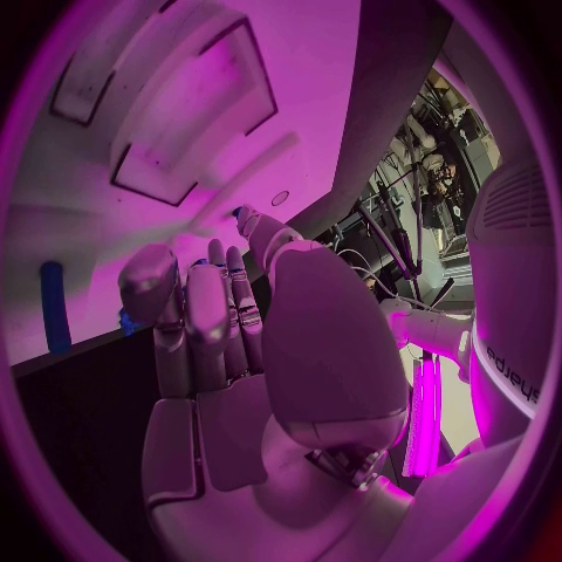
the point at (349, 155) z distance from camera (centimetres)	17.3
Distance (the point at (320, 218), the point at (408, 273)) (centimetres)	50.4
closer: the point at (408, 273) or the point at (343, 164)	point at (343, 164)
which farther the point at (289, 137) or the point at (290, 220)	point at (290, 220)
less depth (the point at (186, 205) vs the point at (320, 218))	point at (186, 205)
direct distance the point at (186, 205)–the point at (289, 137) (centimetres)	8.8
the point at (343, 164)–the point at (349, 155) distance (centimetres)	1.6
